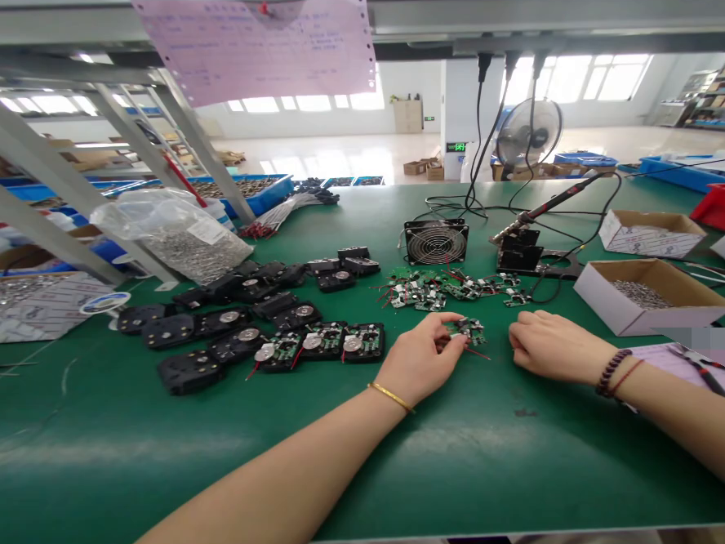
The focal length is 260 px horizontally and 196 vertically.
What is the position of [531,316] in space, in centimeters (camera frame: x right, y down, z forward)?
(22.3, 8.0, 31.0)

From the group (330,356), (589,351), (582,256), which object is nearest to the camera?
(589,351)

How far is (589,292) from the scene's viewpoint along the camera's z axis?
1.144 feet

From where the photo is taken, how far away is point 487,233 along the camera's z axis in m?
0.669

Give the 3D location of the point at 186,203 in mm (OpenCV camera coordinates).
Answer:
(-314, -168, 575)

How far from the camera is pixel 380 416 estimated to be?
0.767 ft

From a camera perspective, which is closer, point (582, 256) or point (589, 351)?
point (589, 351)

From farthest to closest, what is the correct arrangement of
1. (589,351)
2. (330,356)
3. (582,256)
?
(582,256) > (330,356) > (589,351)

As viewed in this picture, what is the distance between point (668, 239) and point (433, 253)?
0.471 metres

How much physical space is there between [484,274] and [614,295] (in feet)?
0.823

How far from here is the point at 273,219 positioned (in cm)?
81.6

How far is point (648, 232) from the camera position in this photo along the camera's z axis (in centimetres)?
40.5

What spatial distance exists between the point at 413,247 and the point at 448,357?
1.000ft

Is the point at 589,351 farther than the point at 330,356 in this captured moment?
No

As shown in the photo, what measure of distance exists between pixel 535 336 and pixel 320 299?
14.44 inches

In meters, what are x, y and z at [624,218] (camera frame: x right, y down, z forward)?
(0.592, -0.163, 0.481)

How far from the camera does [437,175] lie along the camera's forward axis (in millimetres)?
3237

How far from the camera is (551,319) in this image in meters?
0.285

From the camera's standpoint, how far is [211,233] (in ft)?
1.919

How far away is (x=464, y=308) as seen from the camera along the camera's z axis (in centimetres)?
40.7

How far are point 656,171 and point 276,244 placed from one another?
1.402 metres

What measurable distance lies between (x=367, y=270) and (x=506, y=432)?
384 mm
